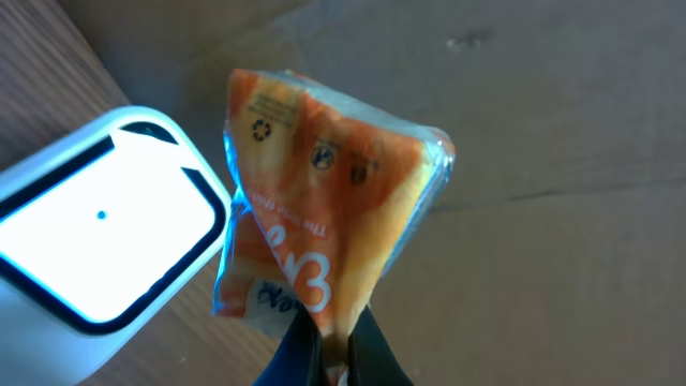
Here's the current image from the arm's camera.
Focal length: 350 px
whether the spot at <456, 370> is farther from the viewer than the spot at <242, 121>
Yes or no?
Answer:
yes
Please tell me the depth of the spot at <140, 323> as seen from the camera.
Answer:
around 16.7 cm
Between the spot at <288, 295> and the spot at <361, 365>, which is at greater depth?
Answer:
the spot at <288, 295>
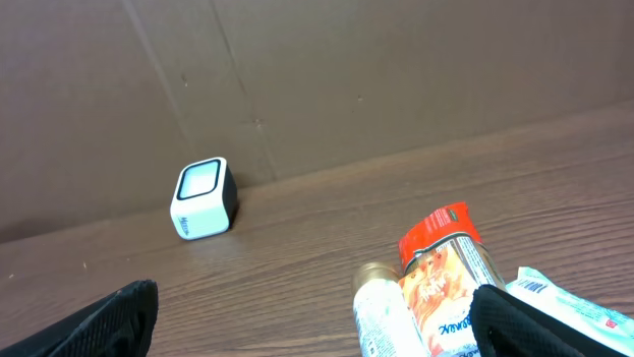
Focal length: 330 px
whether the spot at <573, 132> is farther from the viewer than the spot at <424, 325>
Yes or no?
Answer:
yes
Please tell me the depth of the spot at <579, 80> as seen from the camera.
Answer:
around 55.8 cm
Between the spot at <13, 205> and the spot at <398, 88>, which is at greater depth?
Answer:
the spot at <13, 205>
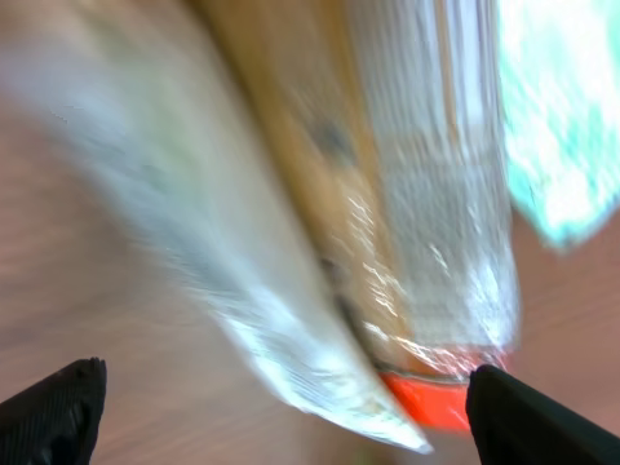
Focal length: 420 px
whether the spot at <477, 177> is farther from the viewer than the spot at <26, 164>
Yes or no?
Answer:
no
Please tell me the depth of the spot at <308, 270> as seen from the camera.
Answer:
around 13.8 cm
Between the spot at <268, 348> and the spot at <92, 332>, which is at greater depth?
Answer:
the spot at <92, 332>
